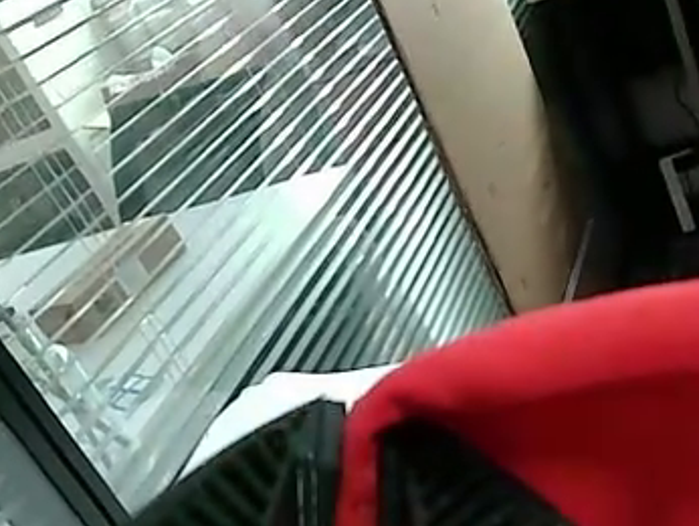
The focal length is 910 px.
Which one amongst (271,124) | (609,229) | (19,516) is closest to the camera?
(19,516)

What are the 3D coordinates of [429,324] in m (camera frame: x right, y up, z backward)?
(0.109, -0.084, -1.241)

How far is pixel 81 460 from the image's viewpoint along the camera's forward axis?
706mm

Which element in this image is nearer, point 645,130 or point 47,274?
point 47,274

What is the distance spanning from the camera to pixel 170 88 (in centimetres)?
91.5

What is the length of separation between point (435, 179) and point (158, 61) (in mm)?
548

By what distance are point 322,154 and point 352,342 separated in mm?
232

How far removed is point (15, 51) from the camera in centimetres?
76.7

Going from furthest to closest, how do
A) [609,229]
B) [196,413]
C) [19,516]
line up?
[609,229] > [196,413] > [19,516]

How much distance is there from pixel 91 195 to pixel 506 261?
750 mm

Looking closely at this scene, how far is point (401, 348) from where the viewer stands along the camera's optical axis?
116.6cm

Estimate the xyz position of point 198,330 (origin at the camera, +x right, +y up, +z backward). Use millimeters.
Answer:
(-141, -64, -868)

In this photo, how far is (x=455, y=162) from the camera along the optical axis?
1330 mm

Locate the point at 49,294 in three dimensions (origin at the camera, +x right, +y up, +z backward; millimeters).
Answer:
(-239, -25, -744)

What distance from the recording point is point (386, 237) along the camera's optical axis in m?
1.20

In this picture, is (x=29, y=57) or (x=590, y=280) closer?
(x=29, y=57)

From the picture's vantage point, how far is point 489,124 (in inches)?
57.22

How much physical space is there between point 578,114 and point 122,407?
1.32m

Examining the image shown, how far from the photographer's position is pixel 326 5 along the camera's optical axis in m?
1.20

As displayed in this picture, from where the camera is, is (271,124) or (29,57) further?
(271,124)

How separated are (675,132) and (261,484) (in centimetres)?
213.1

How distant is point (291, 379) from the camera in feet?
2.57

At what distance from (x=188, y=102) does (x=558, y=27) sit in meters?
1.14
